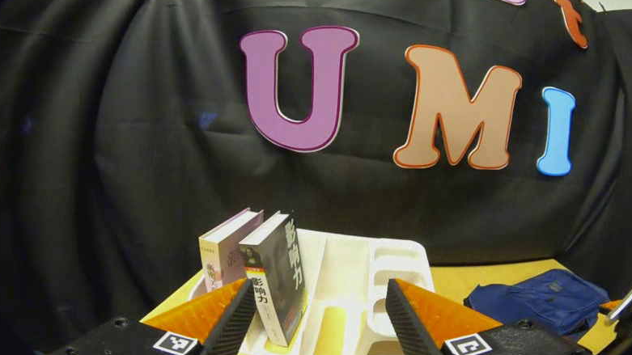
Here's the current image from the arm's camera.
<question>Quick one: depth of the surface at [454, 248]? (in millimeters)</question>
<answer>632 millimeters</answer>
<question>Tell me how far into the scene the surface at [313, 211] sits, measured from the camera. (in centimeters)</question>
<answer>62.5 centimeters</answer>
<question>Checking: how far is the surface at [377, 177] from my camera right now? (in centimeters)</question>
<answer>56.7 centimeters</answer>
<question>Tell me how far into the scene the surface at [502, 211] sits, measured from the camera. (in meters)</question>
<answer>0.577 meters</answer>
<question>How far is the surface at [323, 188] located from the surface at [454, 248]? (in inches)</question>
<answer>16.7 inches</answer>
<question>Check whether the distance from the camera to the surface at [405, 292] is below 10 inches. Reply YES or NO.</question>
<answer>YES</answer>
